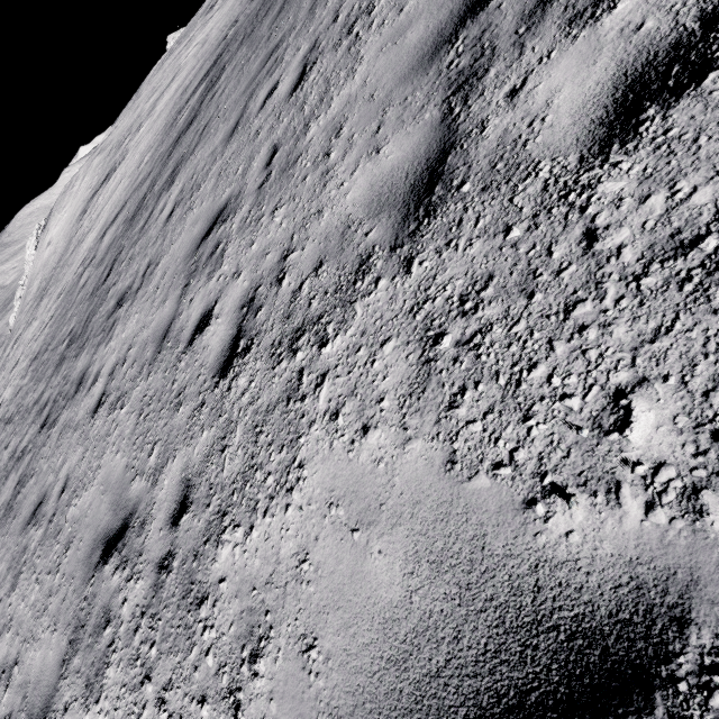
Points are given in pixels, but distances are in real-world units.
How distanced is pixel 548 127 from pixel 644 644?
7.20ft

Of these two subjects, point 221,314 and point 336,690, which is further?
point 221,314

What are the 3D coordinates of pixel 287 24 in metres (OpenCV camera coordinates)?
(-1.41, -6.50, 6.97)

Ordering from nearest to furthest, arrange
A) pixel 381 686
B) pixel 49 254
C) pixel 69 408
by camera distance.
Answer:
pixel 381 686, pixel 69 408, pixel 49 254

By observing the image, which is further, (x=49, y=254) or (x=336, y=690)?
(x=49, y=254)

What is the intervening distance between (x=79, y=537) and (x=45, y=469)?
11.5 ft

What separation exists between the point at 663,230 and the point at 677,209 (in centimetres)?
9

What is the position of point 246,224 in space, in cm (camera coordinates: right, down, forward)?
(-136, -163, 432)

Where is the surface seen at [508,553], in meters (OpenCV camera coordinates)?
(0.56, 0.72, 1.34)

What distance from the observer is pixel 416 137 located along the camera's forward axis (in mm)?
2607

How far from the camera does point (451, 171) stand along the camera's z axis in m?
2.24

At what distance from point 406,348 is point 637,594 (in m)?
1.32

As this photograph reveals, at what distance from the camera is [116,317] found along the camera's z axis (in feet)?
24.4

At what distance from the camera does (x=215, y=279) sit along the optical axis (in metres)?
4.38

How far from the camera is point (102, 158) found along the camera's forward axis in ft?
87.5

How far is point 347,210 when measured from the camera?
9.48 feet

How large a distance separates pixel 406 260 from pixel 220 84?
11041mm

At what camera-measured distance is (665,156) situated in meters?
1.45

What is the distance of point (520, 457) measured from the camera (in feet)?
4.68

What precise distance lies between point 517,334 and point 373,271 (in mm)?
1114

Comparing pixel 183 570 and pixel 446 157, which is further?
pixel 183 570

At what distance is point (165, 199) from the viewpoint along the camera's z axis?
27.9ft

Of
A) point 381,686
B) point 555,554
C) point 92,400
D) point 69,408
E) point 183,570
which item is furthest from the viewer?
point 69,408
